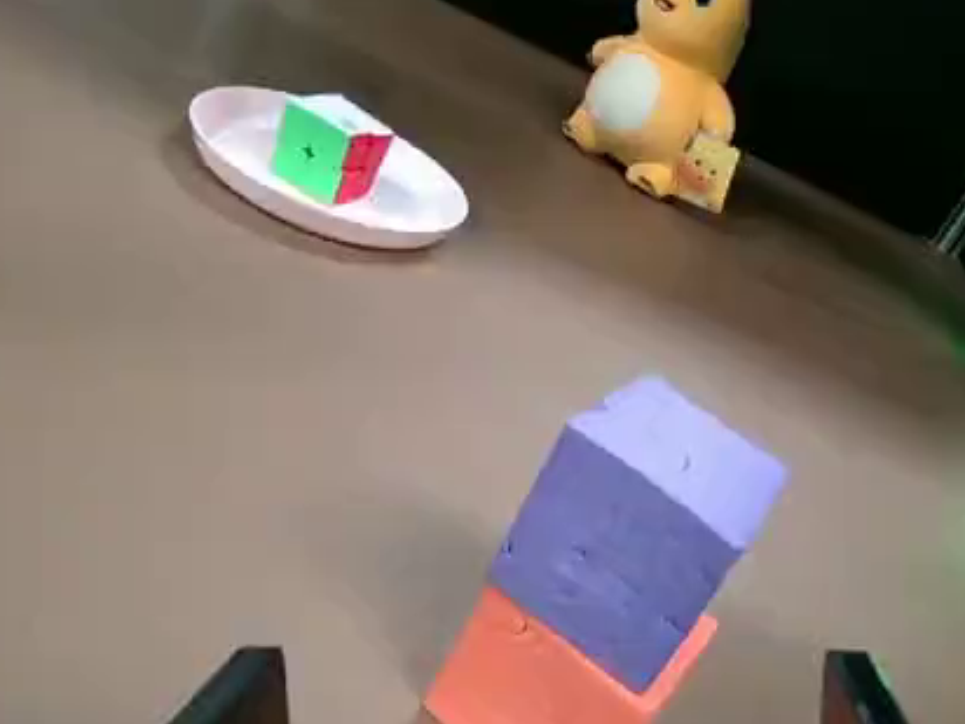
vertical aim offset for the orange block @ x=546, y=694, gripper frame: down 6.4 centimeters
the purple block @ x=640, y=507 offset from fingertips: right 1.5 centimeters, then up 0.1 centimeters, then forward 9.3 centimeters
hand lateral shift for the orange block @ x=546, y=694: left 1.2 centimeters
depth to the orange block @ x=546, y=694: 27.6 centimeters
